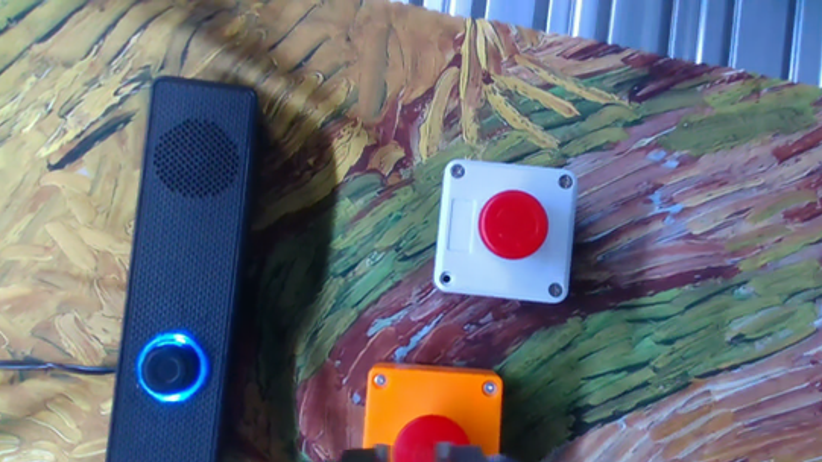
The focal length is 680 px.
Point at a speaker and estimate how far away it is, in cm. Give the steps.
Pixel: (193, 199)
Edges: (126, 310), (233, 323)
Size in pixels = √((233 − 126)² + (323 − 310)²) = 108 px
Actual size ≈ 5.7 cm
Depth = focal length × actual size / size in pixels = 680 × 5.7 / 108 = 35.9 cm
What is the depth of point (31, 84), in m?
0.431
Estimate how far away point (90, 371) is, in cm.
42.2
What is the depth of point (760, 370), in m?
0.424
